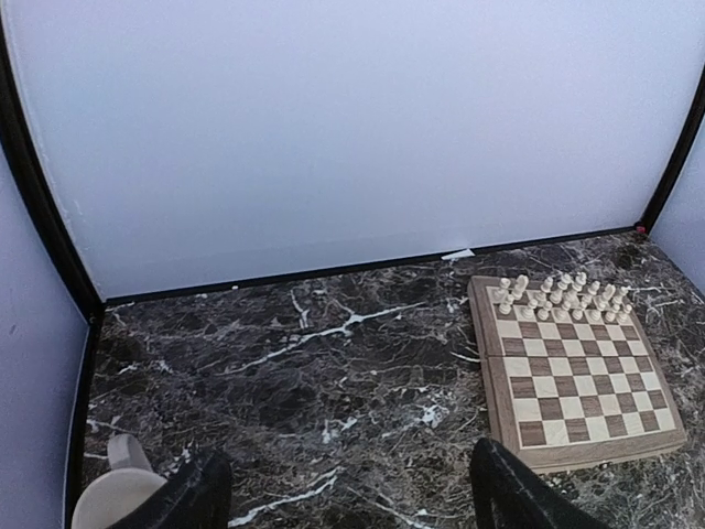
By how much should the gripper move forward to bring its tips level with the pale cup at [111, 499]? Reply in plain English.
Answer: The approach-axis offset between the TCP and the pale cup at [111, 499] is 0.052 m.
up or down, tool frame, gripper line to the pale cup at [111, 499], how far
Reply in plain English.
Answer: Looking through the wrist camera, the vertical separation between the gripper's forward line and the pale cup at [111, 499] is 0.149 m down.
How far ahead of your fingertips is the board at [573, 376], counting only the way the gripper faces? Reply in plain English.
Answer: Measured along the approach axis, the fingertips are short of the board at [573, 376] by 0.247 m.
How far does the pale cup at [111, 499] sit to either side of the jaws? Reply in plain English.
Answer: With respect to the gripper tips, the lateral displacement of the pale cup at [111, 499] is 0.170 m left.
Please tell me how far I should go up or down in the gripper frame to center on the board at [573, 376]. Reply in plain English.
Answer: The up/down move of the end effector in its own frame that lines it up with the board at [573, 376] is 0.200 m down.
